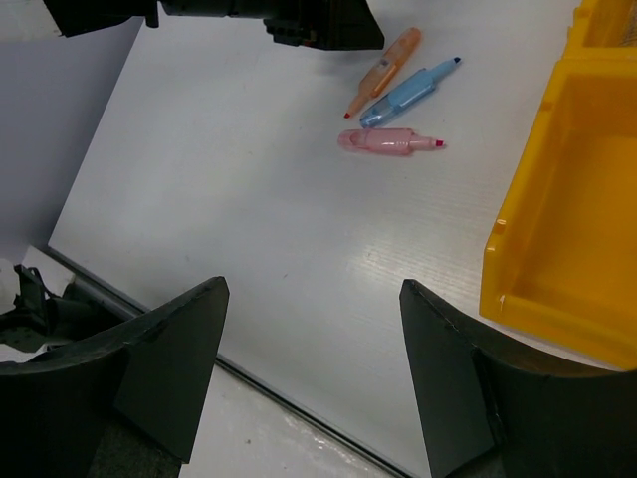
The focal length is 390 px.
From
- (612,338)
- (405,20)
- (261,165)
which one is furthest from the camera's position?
(261,165)

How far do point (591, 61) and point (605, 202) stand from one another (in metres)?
0.104

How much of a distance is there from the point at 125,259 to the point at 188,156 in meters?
0.182

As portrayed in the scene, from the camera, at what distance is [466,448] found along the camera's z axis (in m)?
0.079

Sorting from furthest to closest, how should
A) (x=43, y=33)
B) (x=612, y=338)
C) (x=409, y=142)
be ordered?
(x=409, y=142)
(x=43, y=33)
(x=612, y=338)

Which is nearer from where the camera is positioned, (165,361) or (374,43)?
(165,361)

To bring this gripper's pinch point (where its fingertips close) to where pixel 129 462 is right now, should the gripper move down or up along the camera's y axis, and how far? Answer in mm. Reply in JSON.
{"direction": "down", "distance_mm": 27}

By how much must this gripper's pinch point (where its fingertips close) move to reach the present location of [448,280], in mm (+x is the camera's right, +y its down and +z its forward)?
(110, 19, 186)

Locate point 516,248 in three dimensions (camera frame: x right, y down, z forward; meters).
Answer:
(0.135, 0.009, 0.279)

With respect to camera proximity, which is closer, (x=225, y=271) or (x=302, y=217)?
(x=302, y=217)

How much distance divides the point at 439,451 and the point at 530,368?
0.157ft

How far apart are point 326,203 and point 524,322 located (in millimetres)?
225

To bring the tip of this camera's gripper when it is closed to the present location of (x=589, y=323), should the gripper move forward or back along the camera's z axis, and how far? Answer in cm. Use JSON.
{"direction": "forward", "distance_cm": 8.9}

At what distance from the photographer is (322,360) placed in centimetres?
37.6

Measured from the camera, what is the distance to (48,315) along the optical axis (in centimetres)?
50.3

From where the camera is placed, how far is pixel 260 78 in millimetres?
530

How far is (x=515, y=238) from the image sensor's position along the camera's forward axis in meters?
0.267

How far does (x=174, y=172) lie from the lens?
57.5 cm

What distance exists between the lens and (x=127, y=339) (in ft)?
0.282

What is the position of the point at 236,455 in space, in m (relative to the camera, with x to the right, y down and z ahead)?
(-0.093, 0.224, 0.395)

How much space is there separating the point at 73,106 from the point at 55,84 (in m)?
0.045

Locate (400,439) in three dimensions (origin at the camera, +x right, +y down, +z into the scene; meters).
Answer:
(0.061, 0.169, 0.322)

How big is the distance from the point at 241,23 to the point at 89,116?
0.399 m

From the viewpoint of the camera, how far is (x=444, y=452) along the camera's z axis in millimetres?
93

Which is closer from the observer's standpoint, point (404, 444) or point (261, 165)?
point (404, 444)

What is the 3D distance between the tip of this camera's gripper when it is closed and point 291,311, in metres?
0.269

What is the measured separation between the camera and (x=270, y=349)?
41.2 centimetres
